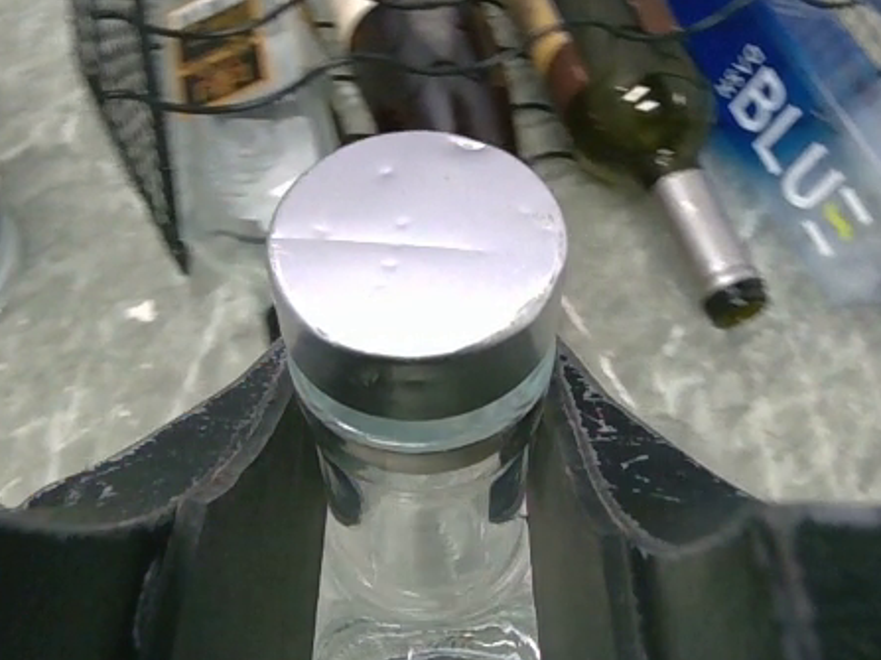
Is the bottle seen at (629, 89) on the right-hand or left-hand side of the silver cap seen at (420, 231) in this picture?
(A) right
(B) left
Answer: (A) right
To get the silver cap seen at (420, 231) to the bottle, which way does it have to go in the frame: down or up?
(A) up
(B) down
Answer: (A) up
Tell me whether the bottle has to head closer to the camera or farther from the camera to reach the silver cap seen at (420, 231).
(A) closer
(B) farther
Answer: (A) closer
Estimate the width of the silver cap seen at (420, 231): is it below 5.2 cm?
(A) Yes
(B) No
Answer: (A) Yes
